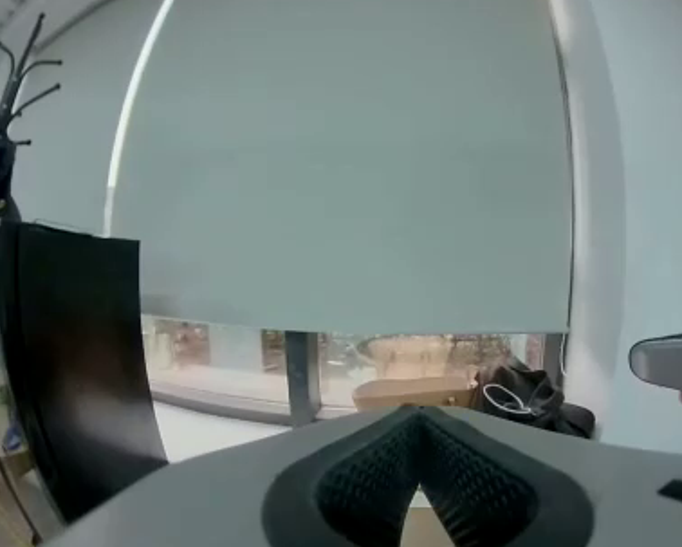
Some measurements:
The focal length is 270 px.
For this image, determine the depth of pixel [365, 139]. (in millimeters) Format: JSON
Answer: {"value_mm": 758}
How far would I have to move to get from pixel [639, 286] to pixel [331, 363] in a straight line in millimeters? Format: JSON
Answer: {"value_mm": 1049}
how far away is pixel [217, 53] from the camera in this shot
(in millimeters) Format: JSON
Answer: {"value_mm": 839}
Pixel [477, 129] vs pixel [249, 139], which is nearer the lens? Format: JSON
Answer: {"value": "pixel [477, 129]"}
I want the one farther from the camera, pixel [331, 363] or pixel [377, 282]. Format: JSON
Answer: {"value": "pixel [331, 363]"}
From this vantage point, how far off is pixel [639, 286] in millimeters? Format: JSON
Answer: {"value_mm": 414}
Please estimate how far pixel [377, 282] lies from pixel [477, 129]. (in millimeters) Format: JSON
Answer: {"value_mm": 559}
